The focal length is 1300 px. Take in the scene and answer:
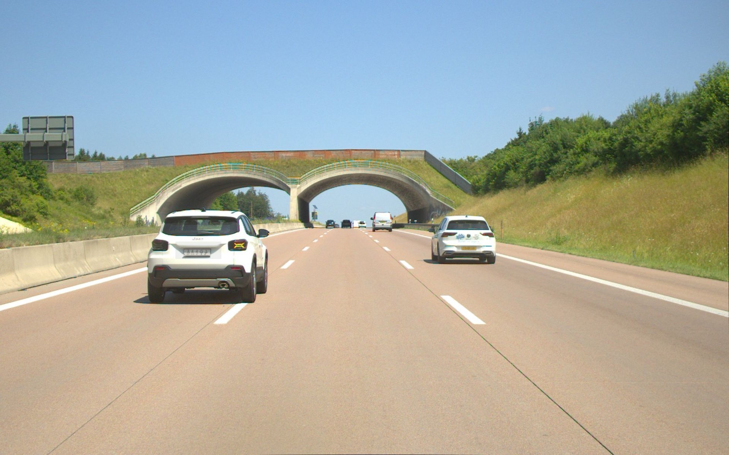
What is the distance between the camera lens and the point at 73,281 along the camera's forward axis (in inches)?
1087

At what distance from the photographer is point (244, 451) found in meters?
8.24

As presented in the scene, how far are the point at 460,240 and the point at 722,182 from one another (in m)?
24.0

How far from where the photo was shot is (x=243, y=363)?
42.9 ft

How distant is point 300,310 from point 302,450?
11.3 metres

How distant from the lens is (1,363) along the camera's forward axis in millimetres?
12981

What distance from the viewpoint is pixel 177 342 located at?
49.3 feet

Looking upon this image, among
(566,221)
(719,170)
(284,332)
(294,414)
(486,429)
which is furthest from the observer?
(566,221)

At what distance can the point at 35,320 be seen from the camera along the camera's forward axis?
709 inches

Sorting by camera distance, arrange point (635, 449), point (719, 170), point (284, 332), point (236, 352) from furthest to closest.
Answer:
point (719, 170), point (284, 332), point (236, 352), point (635, 449)

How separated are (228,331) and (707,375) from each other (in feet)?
21.2

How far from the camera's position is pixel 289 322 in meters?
17.9

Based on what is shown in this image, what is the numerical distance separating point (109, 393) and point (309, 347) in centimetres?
405

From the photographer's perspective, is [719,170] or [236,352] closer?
[236,352]

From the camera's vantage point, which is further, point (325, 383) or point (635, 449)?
point (325, 383)

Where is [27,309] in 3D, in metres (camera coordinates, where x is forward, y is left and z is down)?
(19.71, 5.08, 1.30)

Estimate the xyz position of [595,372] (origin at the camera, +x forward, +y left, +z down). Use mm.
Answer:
(12504, -2248, 1431)

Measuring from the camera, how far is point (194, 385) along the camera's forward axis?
1131cm

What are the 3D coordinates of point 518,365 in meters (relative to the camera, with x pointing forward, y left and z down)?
(12.92, -1.55, 1.41)

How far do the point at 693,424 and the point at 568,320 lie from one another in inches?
353

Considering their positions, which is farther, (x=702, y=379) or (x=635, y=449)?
(x=702, y=379)

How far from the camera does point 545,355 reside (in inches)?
547

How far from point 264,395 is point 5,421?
7.29 ft
